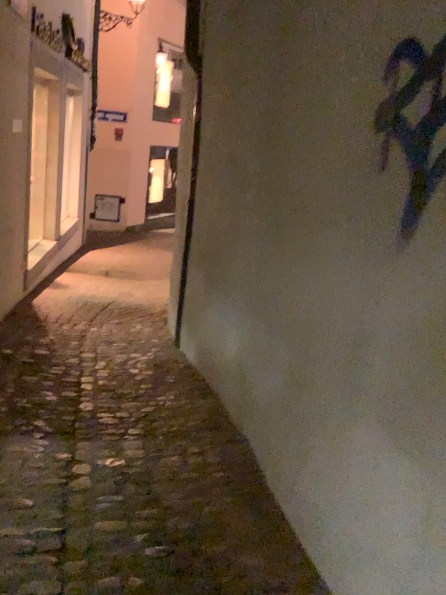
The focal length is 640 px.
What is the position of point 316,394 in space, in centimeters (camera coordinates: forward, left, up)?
(238, -34, -36)

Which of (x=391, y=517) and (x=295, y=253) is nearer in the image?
(x=391, y=517)

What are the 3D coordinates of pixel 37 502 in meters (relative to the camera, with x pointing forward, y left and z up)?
(2.43, 0.71, -0.78)

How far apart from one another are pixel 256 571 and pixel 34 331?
3.09 metres

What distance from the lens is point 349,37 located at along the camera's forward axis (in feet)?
7.24

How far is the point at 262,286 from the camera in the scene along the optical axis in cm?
311

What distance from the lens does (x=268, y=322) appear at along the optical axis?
2988mm

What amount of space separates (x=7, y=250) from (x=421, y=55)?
3787mm

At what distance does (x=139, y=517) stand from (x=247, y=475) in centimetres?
58

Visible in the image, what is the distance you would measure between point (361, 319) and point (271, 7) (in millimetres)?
1690

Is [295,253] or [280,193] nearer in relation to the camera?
[295,253]

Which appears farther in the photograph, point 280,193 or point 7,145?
point 7,145

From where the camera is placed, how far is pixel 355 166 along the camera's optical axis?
2142mm

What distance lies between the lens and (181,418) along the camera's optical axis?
342 cm

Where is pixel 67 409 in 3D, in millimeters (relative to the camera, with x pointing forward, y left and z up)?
(3375, 826, -592)

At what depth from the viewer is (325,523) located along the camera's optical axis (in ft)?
7.26

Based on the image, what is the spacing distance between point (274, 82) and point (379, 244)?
129 centimetres

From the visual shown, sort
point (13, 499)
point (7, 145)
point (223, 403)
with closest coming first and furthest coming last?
1. point (13, 499)
2. point (223, 403)
3. point (7, 145)

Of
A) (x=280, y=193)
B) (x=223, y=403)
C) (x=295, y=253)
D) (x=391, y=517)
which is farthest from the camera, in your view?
(x=223, y=403)

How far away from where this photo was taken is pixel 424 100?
172 cm

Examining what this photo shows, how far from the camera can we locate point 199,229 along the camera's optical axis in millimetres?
4581

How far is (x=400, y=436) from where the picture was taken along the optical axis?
179 centimetres

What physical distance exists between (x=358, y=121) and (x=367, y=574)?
1418mm
